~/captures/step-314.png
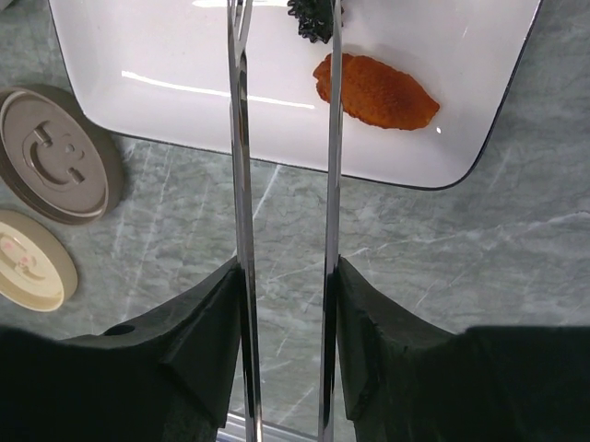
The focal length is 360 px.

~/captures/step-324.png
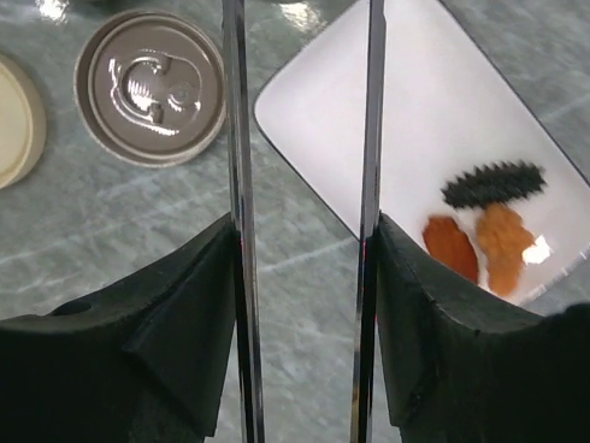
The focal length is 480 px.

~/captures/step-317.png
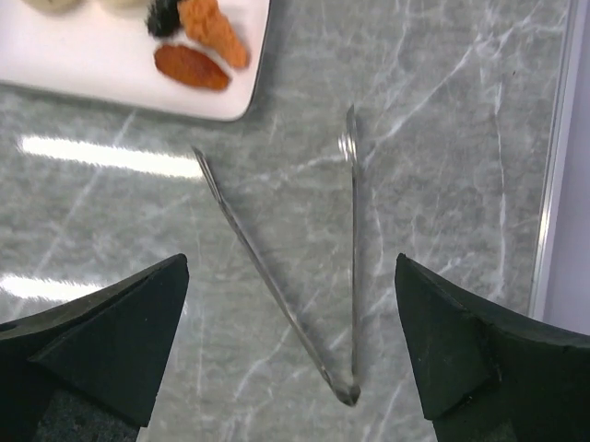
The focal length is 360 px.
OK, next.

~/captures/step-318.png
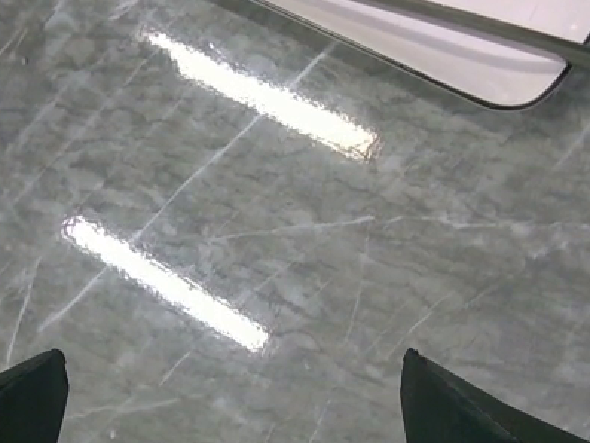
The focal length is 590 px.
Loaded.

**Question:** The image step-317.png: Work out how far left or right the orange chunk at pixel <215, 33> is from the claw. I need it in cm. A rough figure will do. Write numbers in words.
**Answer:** left by seven centimetres

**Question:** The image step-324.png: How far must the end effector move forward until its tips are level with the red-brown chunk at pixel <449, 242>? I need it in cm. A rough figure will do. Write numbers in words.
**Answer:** ten centimetres

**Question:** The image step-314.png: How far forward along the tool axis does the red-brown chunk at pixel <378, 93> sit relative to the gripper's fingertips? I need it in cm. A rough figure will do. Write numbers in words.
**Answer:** nine centimetres

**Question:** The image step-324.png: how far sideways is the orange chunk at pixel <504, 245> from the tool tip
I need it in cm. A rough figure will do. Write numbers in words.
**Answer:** right by thirteen centimetres

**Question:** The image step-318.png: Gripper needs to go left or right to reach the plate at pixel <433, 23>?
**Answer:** right

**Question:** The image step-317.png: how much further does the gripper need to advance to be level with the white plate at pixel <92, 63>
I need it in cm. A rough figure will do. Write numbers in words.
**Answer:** twenty-three centimetres

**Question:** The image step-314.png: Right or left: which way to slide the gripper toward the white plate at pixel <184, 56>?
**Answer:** left

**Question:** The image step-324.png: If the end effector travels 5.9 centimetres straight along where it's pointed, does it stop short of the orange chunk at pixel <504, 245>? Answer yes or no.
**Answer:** yes

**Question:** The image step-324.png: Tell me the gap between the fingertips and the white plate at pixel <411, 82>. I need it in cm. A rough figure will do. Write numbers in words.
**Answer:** twenty-three centimetres

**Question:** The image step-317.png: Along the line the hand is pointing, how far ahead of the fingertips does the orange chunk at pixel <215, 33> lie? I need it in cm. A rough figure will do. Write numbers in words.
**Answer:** twenty-three centimetres

